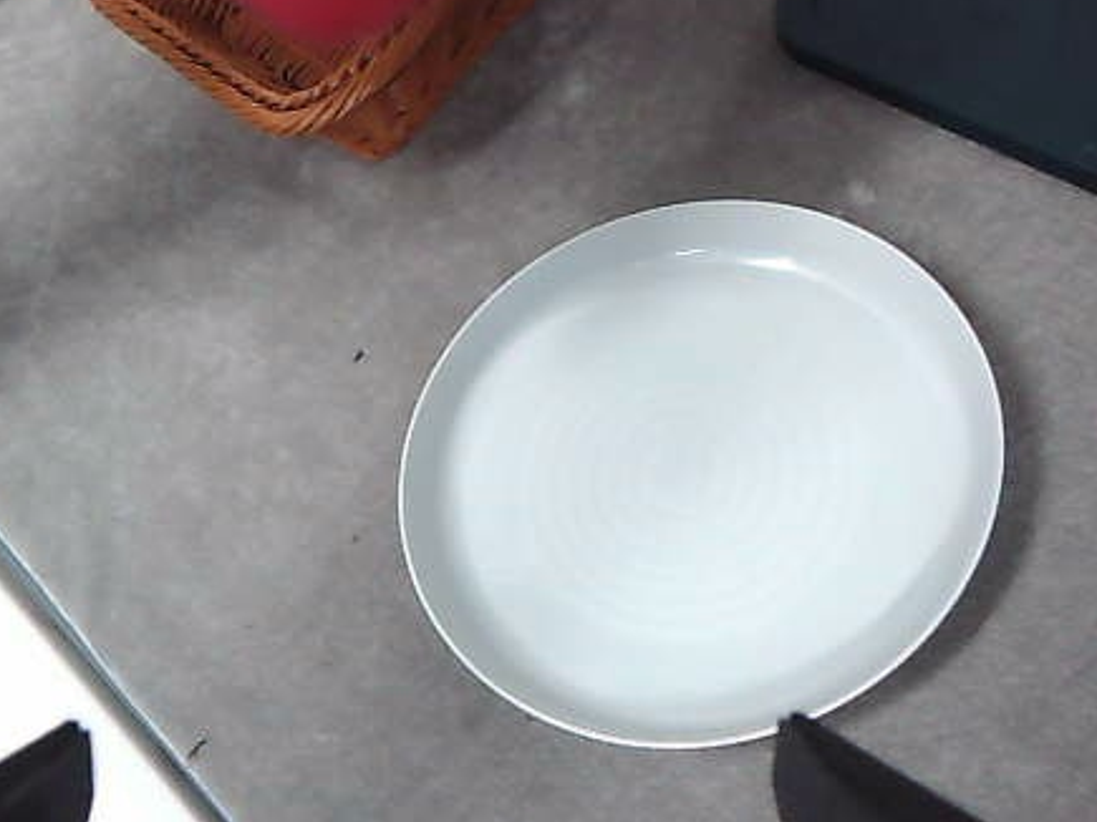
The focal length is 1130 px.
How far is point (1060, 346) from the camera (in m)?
0.340
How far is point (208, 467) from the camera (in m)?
0.450
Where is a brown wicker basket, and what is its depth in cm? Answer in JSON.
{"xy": [366, 94], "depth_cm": 41.9}
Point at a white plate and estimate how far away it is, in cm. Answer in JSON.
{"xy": [702, 457], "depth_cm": 36.7}
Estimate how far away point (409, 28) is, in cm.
40.9
